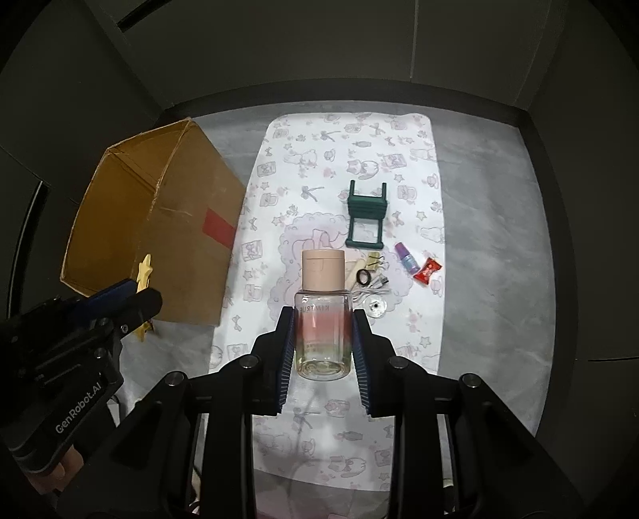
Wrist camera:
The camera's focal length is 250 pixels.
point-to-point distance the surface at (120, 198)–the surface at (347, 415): 62 cm
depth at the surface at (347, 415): 33 cm
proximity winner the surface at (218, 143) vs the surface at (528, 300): The surface at (528, 300)
